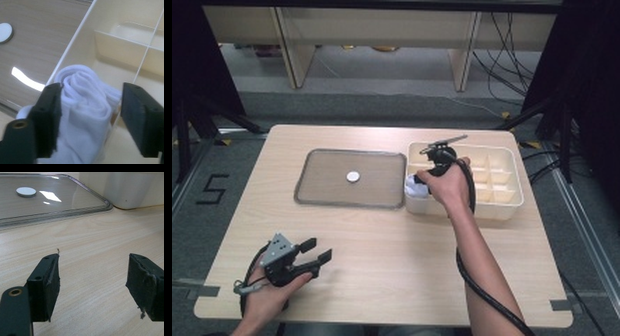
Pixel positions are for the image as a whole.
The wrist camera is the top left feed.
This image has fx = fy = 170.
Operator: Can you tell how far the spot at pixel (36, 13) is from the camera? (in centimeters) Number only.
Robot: 26.5
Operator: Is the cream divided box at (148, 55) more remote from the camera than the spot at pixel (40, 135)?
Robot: yes
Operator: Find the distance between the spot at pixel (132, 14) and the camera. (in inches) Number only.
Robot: 8.3
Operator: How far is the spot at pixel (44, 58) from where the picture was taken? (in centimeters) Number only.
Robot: 23.4
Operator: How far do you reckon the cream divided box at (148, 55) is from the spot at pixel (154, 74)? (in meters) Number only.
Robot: 0.036
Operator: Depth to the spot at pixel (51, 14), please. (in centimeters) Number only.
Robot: 25.9
